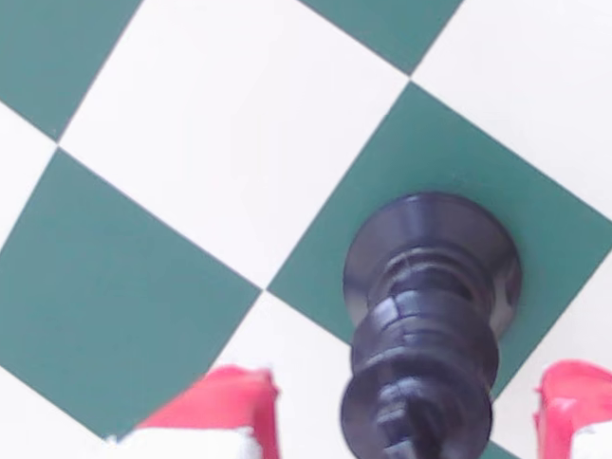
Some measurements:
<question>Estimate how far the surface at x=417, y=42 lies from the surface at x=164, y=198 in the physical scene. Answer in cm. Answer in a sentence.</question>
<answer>The surface at x=164, y=198 and the surface at x=417, y=42 are 4.3 centimeters apart.</answer>
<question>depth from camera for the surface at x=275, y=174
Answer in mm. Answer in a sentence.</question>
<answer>Measured from the camera, the surface at x=275, y=174 is 168 millimeters away.</answer>
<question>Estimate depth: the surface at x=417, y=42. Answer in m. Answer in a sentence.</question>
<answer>The surface at x=417, y=42 sits 0.161 meters from the camera.</answer>
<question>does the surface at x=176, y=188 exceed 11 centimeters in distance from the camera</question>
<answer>Yes.</answer>
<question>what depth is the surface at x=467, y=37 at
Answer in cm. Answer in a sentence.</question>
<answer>The surface at x=467, y=37 appears at a camera distance of 15.9 centimeters.</answer>
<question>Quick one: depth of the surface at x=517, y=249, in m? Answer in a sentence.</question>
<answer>Looking through the camera, the surface at x=517, y=249 is about 0.165 meters away.</answer>
